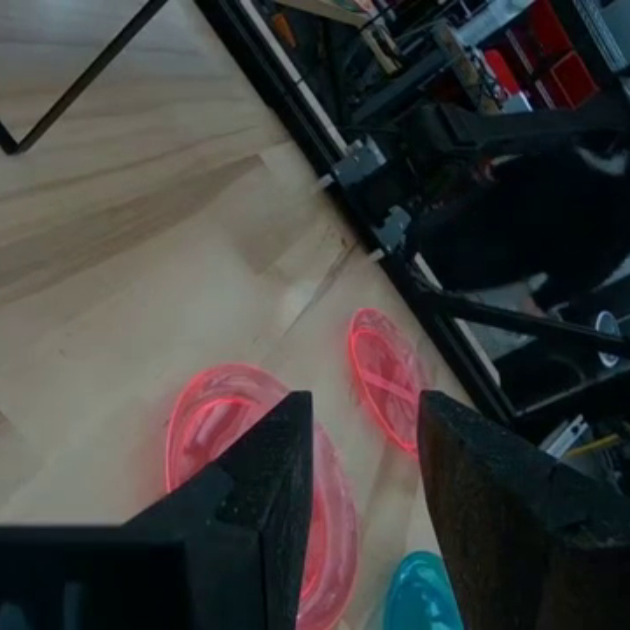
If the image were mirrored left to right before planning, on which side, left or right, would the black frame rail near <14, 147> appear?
Right
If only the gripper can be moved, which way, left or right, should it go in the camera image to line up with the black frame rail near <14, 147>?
Left
